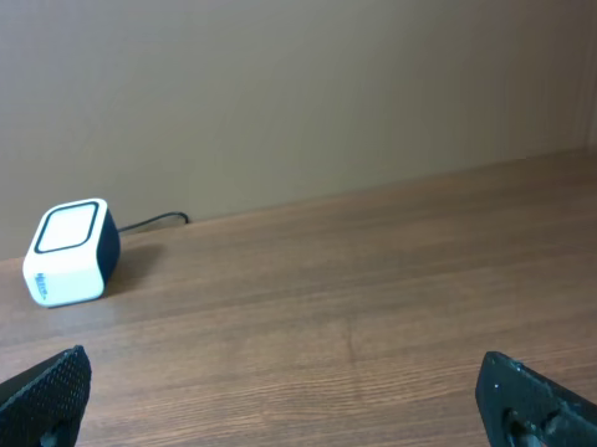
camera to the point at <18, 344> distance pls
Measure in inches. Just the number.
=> 16.7
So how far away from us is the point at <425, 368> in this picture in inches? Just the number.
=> 12.5
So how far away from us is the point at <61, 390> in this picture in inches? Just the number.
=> 3.2
